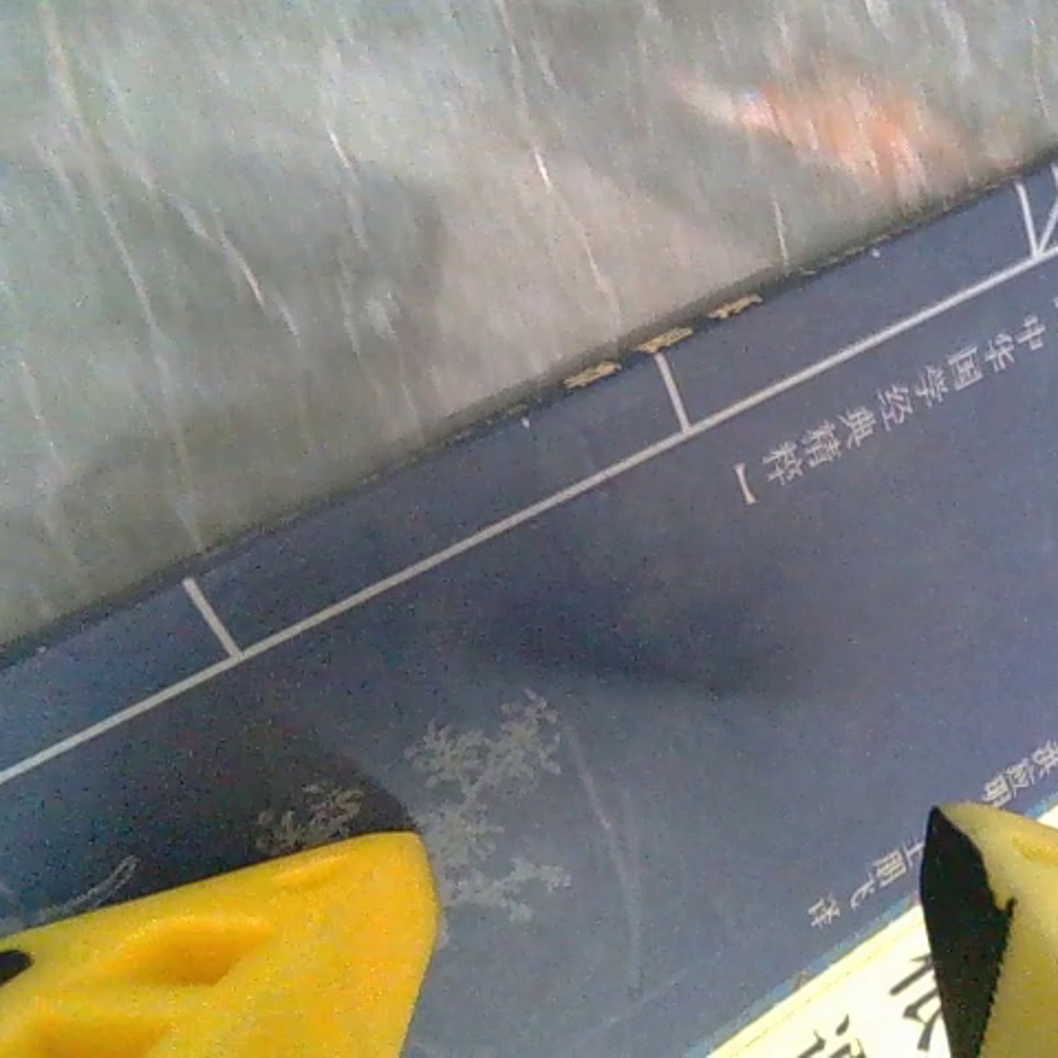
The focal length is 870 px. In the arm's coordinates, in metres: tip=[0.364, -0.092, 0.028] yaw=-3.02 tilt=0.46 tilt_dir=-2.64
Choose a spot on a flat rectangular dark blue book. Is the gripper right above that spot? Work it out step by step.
Flat rectangular dark blue book: at (737, 618)
Spot straight below the gripper: (636, 804)
Error right in the image ≈ 0.014 m
Error up in the image ≈ 0.021 m
Image right, in the arm's axes = (cos(yaw), sin(yaw)) = (cos(-3.02), sin(-3.02)) = (-0.993, -0.121)
Image up, in the arm's axes = (-sin(yaw), cos(yaw)) = (0.121, -0.993)
Move = error right · image right + error up · image up = 0.014 · (-0.993, -0.121) + 0.021 · (0.121, -0.993) = (-0.011, -0.023) m
New position = tip + move = (0.364, -0.092) + (-0.011, -0.023) = (0.353, -0.115) m
Distance to move = √((-0.011)² + (-0.023)²) = 0.025 m
Lined up (within 0.02 m)? 0.025 ≥ 0.02, so no
